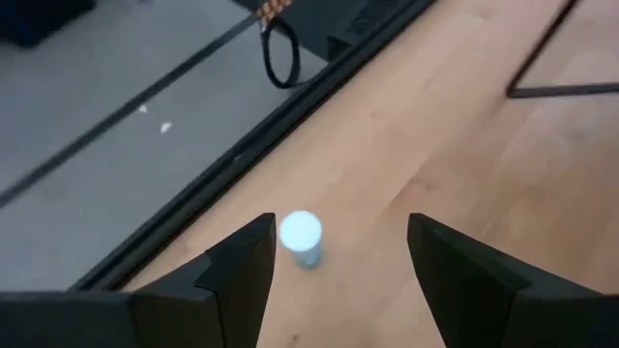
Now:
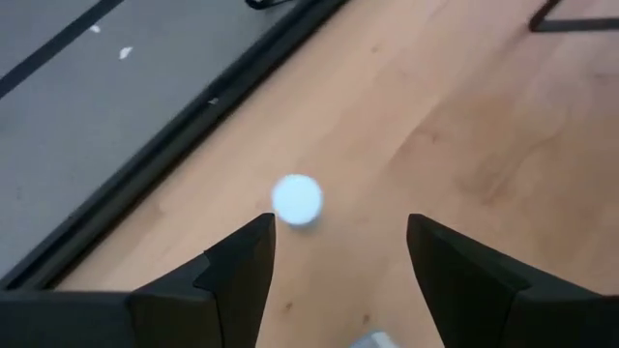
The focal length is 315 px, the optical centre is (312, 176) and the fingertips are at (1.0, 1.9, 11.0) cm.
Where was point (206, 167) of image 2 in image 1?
[228, 212]
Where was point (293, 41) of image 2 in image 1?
[305, 109]
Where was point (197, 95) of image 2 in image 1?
[224, 153]
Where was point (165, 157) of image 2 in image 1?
[195, 202]
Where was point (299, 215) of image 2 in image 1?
[301, 245]
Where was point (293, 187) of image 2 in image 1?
[298, 220]
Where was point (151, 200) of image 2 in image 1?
[180, 239]
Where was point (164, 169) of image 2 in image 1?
[194, 213]
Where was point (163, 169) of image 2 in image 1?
[193, 213]
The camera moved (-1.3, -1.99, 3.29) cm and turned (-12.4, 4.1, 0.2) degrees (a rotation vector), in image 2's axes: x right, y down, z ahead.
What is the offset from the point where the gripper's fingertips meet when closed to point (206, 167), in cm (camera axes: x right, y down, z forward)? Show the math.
Match in image 1: (228, 212)
Lens distortion: small
With the camera's turn undone = (228, 212) rotated by (12.4, -4.1, -0.2) degrees = (203, 144)
Shift in y = 144 - 167 = -23 px
Pixels from centre = 144 - 176 = -32 px
Depth = (focal length · move down - pixels from centre · move ahead) / shift = (315 · (-1.99) - (-32) · 3.29) / (-23) = (-626.85 - (-105.28)) / (-23) = -521.57 / (-23) = 22.7 cm
Right of the camera = (x - centre x) · depth / focal length = (206 - 312) · 22.7 / 315 = -7.6 cm
Down from the camera = (y - centre y) · depth / focal length = (167 - 176) · 22.7 / 315 = -0.6 cm
From the fingertips = (right, down, depth) - fingertips = (-7.6, -0.6, 22.7) - (1.0, 1.9, 11.0) = (-8.6, -2.5, 11.7) cm
Is that point where the fingertips would close? no
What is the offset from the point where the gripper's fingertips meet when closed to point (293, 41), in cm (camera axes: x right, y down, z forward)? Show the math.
Match in image 1: (305, 109)
Lens distortion: small, but the point shifts too little to triangulate reliably
Depth ≈ 23.7 cm
Right of the camera = (x - centre x) · depth / focal length = (293 - 312) · 23.7 / 315 = -1.4 cm
Down from the camera = (y - centre y) · depth / focal length = (41 - 176) · 23.7 / 315 = -10.2 cm
From the fingertips = (right, down, depth) - fingertips = (-1.4, -10.2, 23.7) - (1.0, 1.9, 11.0) = (-2.4, -12.1, 12.7) cm
Is that point where the fingertips would close? no
